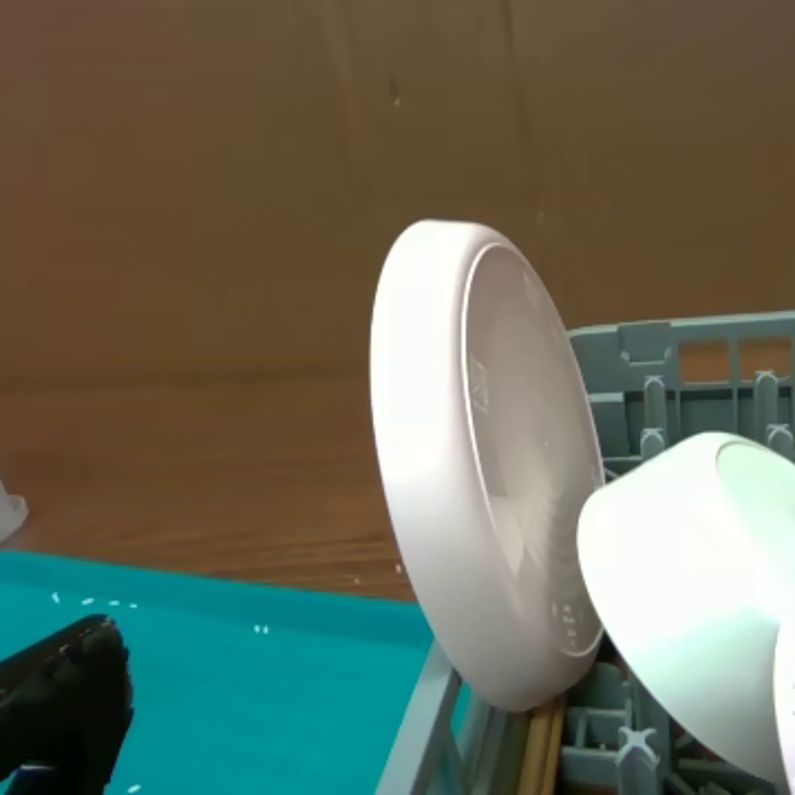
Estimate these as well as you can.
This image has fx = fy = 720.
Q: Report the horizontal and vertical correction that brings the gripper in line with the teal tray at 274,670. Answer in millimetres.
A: 96 millimetres to the left, 200 millimetres down
